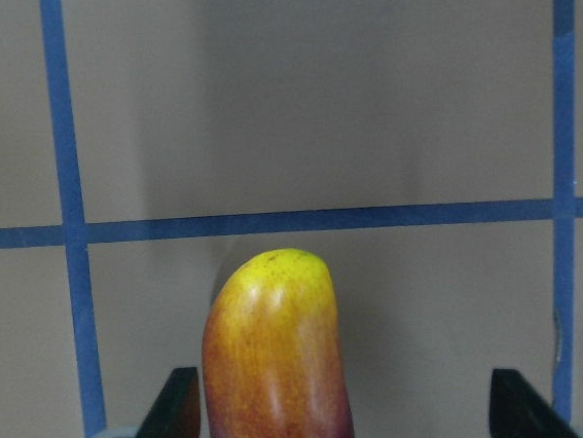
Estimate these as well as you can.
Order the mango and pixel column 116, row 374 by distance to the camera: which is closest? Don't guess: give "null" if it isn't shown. mango
